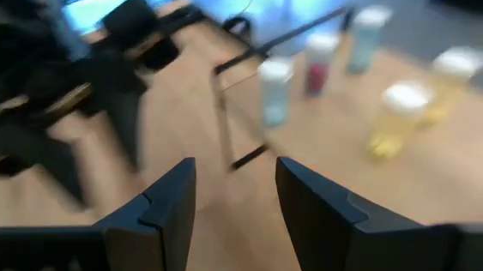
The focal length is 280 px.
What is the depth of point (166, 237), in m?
0.063
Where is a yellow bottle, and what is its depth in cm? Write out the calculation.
Location: (407, 97)
Edge pixels: (382, 112), (413, 129)
Span in pixels = sqrt((413 - 382)^2 + (129 - 112)^2) = 35 px
Actual span ≈ 2.6 cm
Distance = focal length * actual span / span in pixels = 280 * 2.6 / 35 = 20.8 cm
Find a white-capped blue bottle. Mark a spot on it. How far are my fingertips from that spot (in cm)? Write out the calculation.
Where the fingertips would meet: at (241, 167), depth ≈ 10.9 cm
White-capped blue bottle: at (371, 20), depth ≈ 26.6 cm
Ahead = object depth - fingertip depth = 26.6 - 10.9 = 15.7 cm
Right of the fingertips ≈ 14.1 cm
Down from the fingertips ≈ -11.6 cm
Straight-line distance = sqrt(ahead^2 + right^2 + down^2) = sqrt(15.7^2 + 14.1^2 + (-11.6)^2) = 24.1 cm
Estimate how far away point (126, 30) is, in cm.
22.1
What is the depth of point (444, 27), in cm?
203.0
